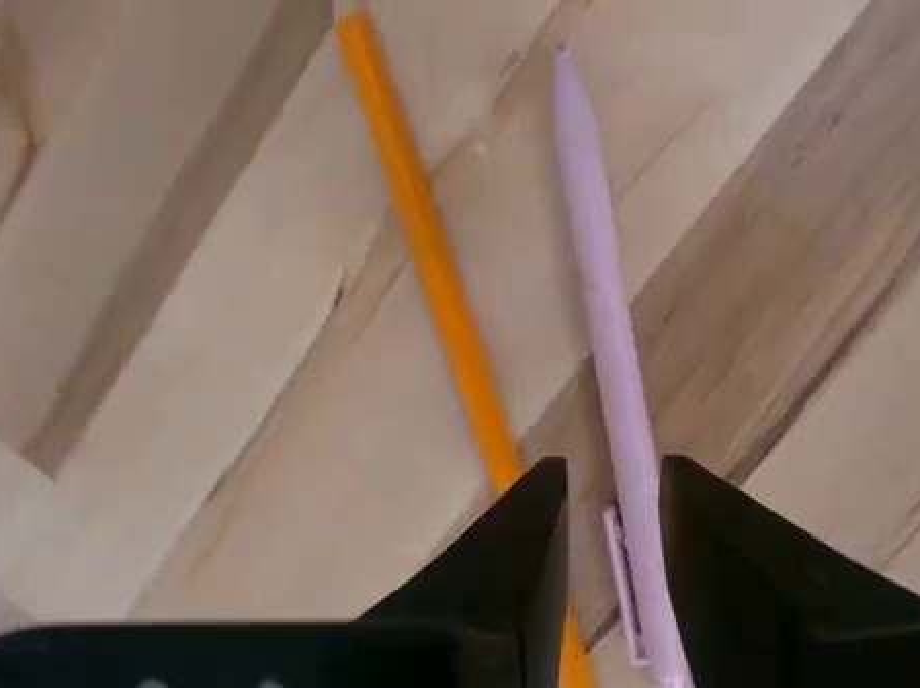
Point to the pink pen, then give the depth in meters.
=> [591, 308], 0.145 m
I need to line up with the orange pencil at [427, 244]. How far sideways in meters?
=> Left by 0.039 m
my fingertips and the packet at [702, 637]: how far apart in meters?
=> The camera can't see the packet from here.
